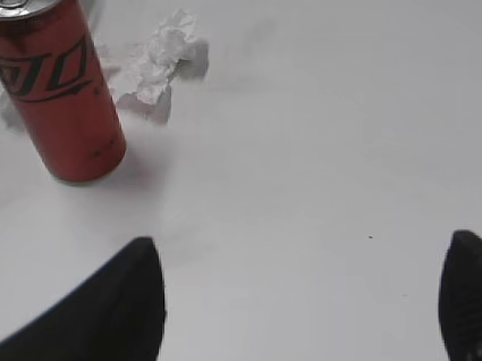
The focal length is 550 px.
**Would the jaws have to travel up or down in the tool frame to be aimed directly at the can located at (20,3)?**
Up.

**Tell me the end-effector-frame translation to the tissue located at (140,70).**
Left by 0.124 metres; down by 0.041 metres; forward by 0.330 metres.

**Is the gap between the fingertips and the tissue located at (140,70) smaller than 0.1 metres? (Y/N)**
N.

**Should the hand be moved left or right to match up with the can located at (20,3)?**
Left.

